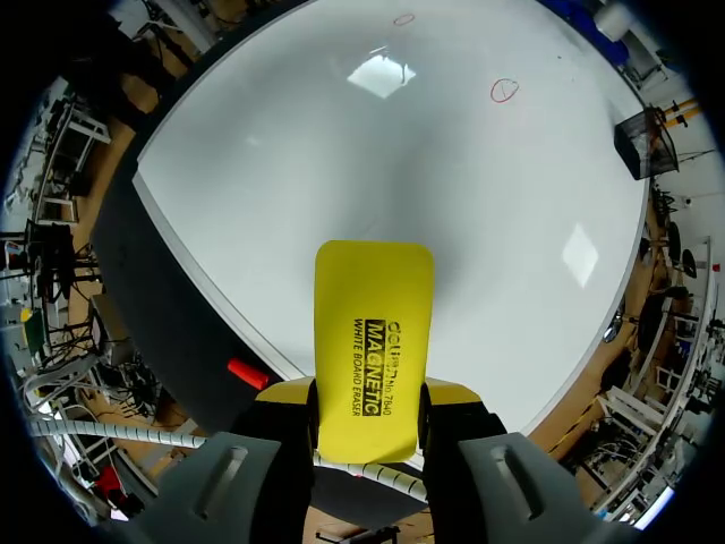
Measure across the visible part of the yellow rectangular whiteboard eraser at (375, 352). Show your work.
Real span ≈ 4.3 cm
Edges: (315, 352), (426, 352)
Apparent span = 426 - 315 = 111 px
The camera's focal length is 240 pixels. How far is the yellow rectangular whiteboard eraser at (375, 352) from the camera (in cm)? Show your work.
Depth = focal length * real span / apparent span = 240 * 4.3 / 111 = 9.3 cm
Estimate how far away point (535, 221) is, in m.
0.168
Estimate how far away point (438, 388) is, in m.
0.086
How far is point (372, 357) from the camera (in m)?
0.086
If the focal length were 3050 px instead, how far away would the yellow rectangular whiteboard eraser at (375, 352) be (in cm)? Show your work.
Depth = focal length * real span / apparent span = 3050 * 4.3 / 111 = 118.2 cm
